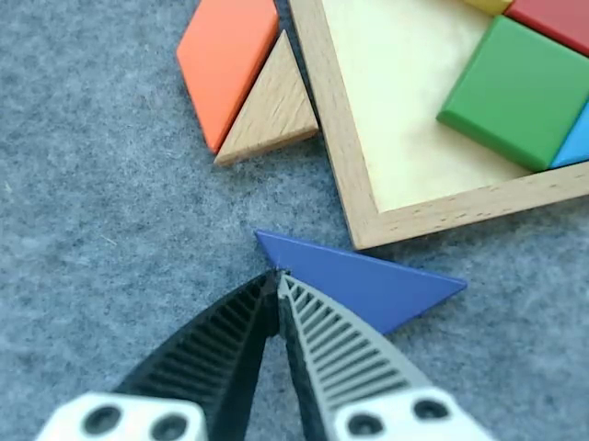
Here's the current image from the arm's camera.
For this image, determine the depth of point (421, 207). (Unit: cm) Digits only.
12.3
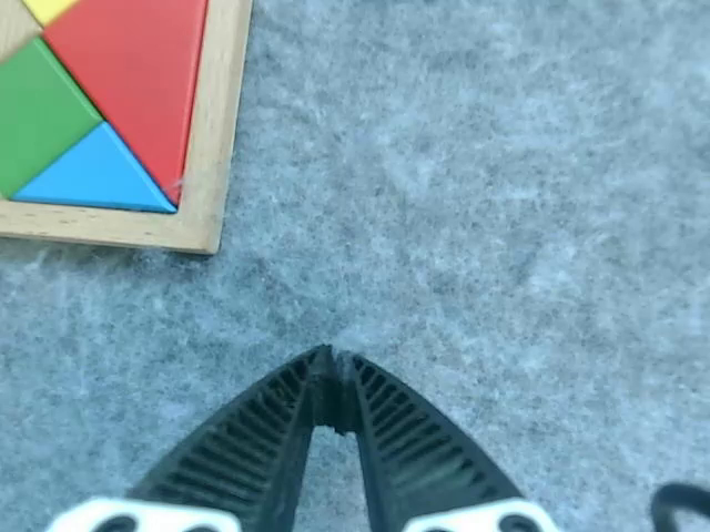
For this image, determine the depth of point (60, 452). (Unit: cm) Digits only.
13.6
